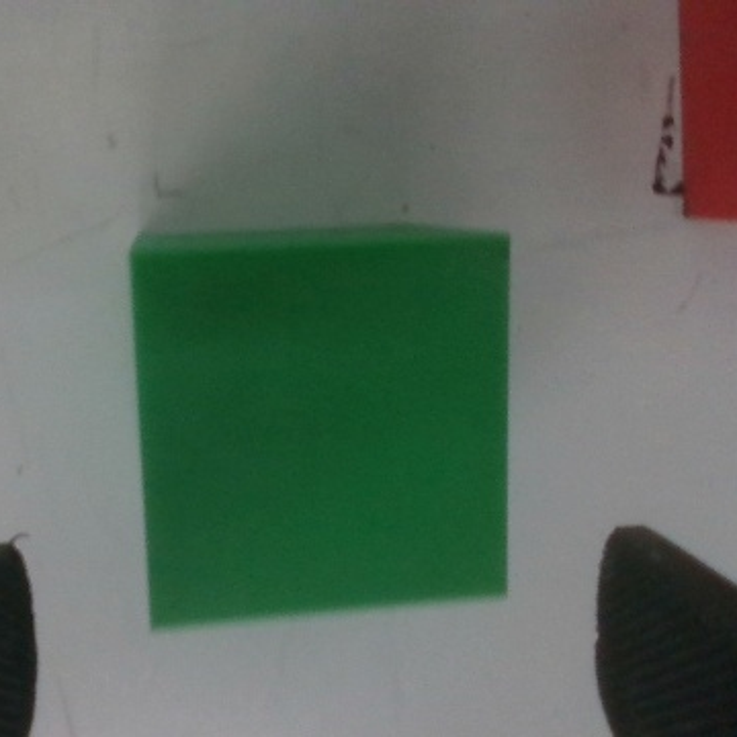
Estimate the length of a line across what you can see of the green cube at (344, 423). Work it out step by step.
True size ~ 5.5 cm
Endpoints: (139, 432), (507, 416)
Size in pixels = sqrt((507 - 139)**2 + (432 - 416)**2) = 368 px
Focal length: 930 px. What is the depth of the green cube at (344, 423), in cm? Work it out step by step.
Depth = focal length * true size / size in pixels = 930 * 5.5 / 368 = 13.9 cm
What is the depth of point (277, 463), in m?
0.132
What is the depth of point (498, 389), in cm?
14.1
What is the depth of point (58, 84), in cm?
15.9
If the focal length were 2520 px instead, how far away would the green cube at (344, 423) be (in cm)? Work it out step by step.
Depth = focal length * true size / size in pixels = 2520 * 5.5 / 368 = 37.7 cm
